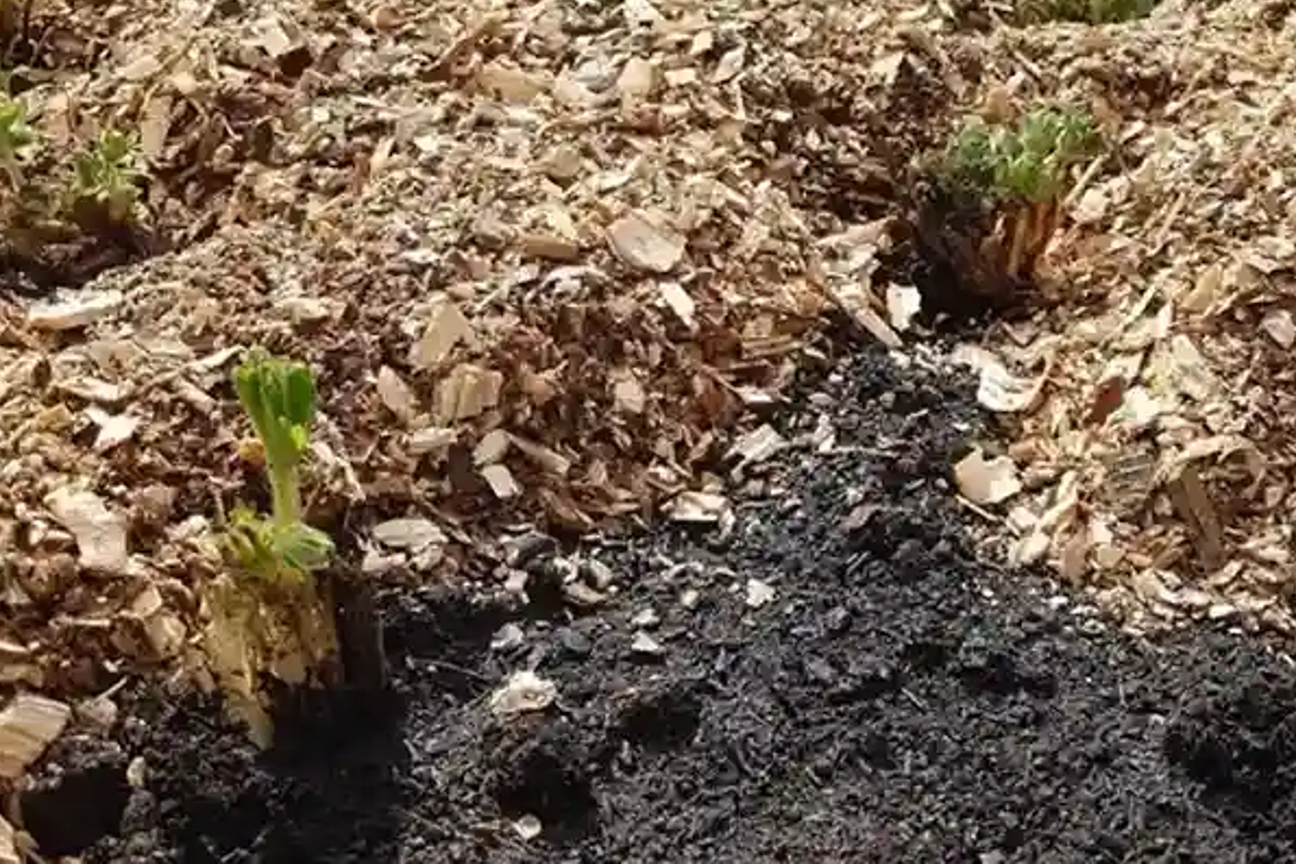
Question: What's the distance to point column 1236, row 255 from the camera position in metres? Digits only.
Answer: 1.155

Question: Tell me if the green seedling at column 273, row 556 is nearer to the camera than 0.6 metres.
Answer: Nope

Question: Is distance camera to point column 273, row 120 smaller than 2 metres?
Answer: Yep

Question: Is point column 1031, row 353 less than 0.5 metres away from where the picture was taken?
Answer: Nope

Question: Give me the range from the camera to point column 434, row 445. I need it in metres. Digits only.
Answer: 1.075

